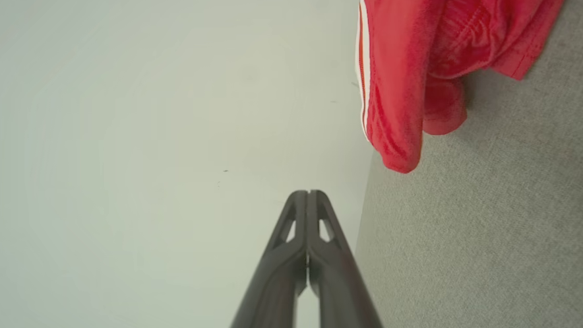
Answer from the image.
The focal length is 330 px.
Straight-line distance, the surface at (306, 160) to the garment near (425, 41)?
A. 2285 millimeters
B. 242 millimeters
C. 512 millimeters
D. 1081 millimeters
C.
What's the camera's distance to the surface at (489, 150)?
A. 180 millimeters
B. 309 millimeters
A.
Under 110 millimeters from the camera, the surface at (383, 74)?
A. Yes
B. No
B.
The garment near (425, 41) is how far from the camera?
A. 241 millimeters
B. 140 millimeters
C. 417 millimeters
B.
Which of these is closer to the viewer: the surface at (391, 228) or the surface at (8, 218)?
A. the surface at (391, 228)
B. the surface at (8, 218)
A.
